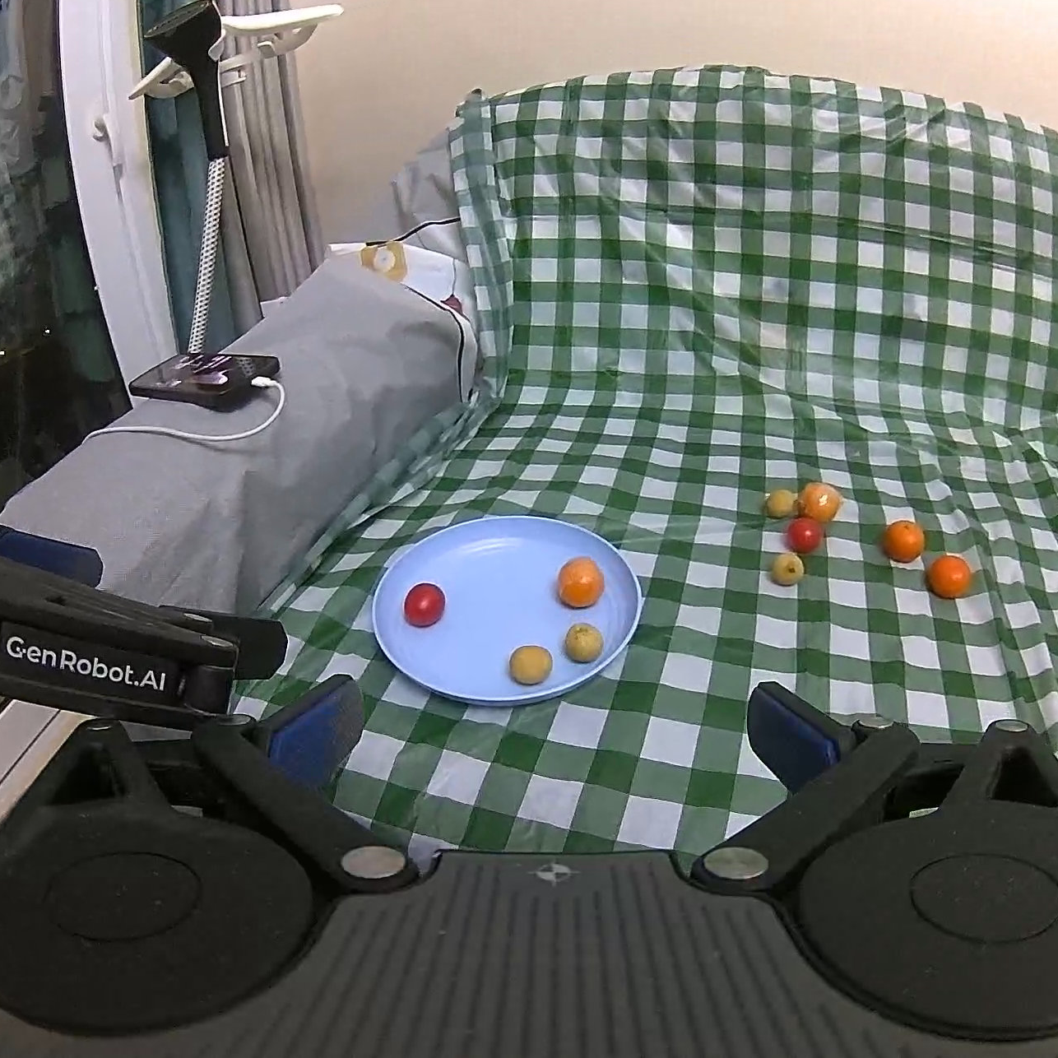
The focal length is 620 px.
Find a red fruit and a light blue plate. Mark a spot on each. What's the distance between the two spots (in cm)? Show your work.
Red fruit: pixel (424, 605), depth ~ 44.3 cm
Light blue plate: pixel (479, 556), depth ~ 50.7 cm
Difference across the image ~ 4.7 cm
Depth difference = 50.7 - 44.3 = 6.4 cm
Total distance = sqrt(difference across the image**2 + depth difference**2) = sqrt(4.7**2 + 6.4**2) = 7.9 cm
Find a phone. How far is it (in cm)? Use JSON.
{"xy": [206, 379], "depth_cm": 45.3}
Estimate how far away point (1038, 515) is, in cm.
50.9
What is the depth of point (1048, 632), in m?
0.40
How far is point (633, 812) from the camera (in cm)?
32.9
